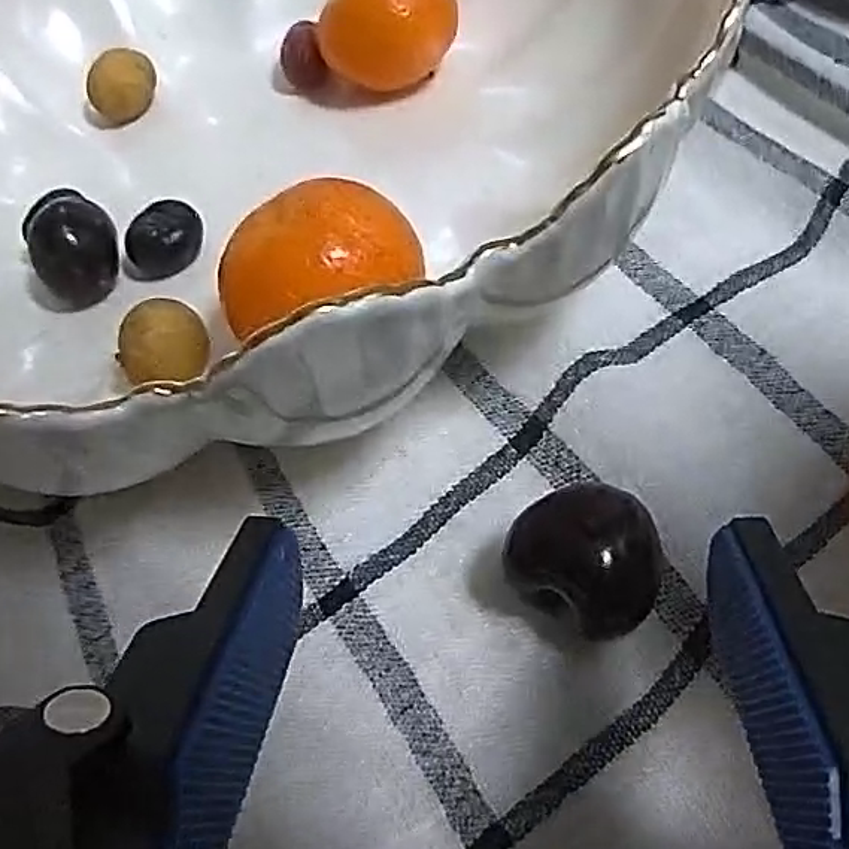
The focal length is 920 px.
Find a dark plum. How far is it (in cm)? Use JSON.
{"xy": [582, 560], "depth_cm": 15.3}
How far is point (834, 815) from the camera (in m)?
0.062
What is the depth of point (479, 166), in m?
0.257
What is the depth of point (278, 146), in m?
0.281
